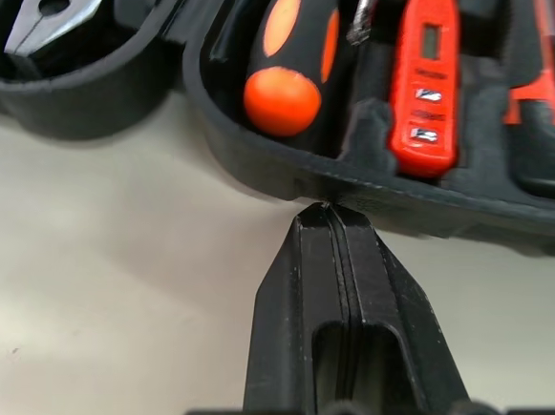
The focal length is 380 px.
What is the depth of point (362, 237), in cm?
7.4
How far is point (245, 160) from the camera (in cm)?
8.9
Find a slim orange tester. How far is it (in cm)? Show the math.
Position in the image: (425, 72)
Edge pixels: (394, 71), (457, 73)
Size in the image = sqrt((457 - 394)**2 + (73 - 71)**2) = 63 px
Actual size ~ 1.8 cm
Depth = focal length * actual size / size in the image = 380 * 1.8 / 63 = 10.9 cm
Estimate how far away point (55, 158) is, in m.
0.107
